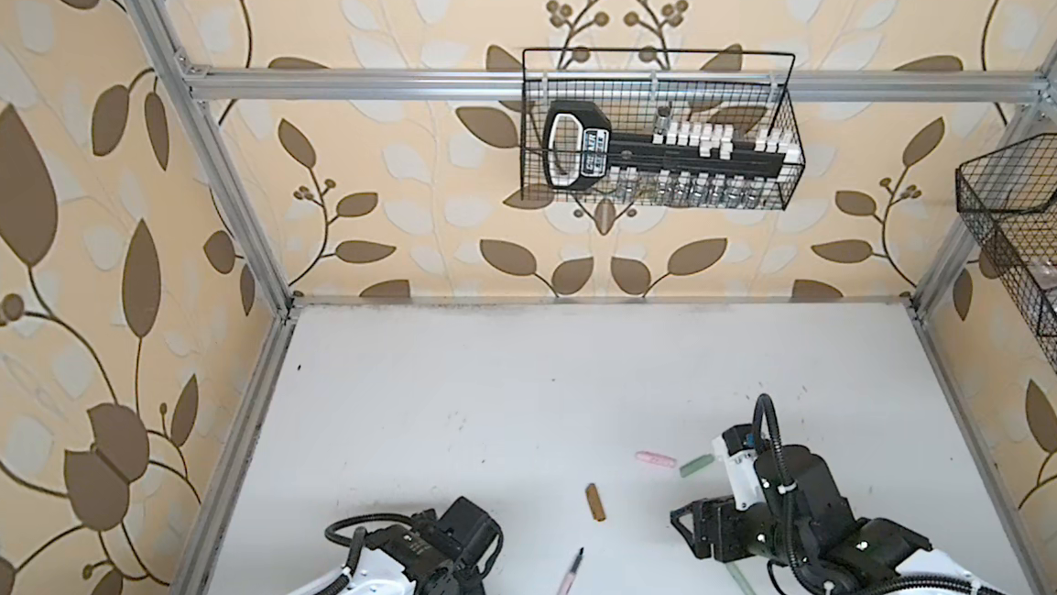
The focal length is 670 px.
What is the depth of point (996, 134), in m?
1.002
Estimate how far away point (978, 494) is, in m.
0.985
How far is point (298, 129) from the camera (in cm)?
100.4
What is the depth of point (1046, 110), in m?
0.922
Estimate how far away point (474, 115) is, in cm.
98.6
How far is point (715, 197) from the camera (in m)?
0.898
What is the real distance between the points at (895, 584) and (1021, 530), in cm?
59.5
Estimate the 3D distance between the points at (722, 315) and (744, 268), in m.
0.092
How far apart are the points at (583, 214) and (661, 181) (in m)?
0.263
